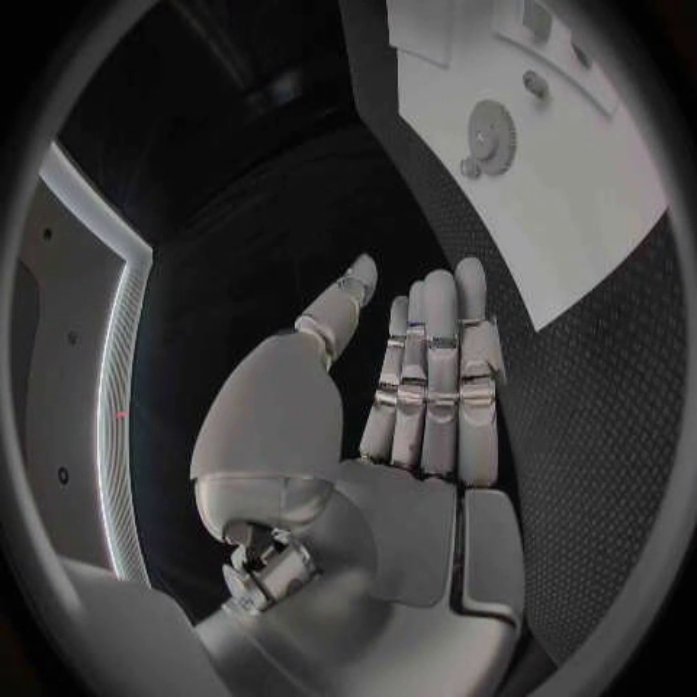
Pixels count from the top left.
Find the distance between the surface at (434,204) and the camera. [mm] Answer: Approximately 304 millimeters
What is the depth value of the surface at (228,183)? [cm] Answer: Approximately 110.8 centimeters
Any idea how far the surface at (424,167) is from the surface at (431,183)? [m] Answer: Approximately 0.032 meters
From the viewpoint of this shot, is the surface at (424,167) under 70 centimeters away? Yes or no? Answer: Yes
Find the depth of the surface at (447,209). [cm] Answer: Approximately 26.8 centimeters
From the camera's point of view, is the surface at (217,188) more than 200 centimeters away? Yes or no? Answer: No
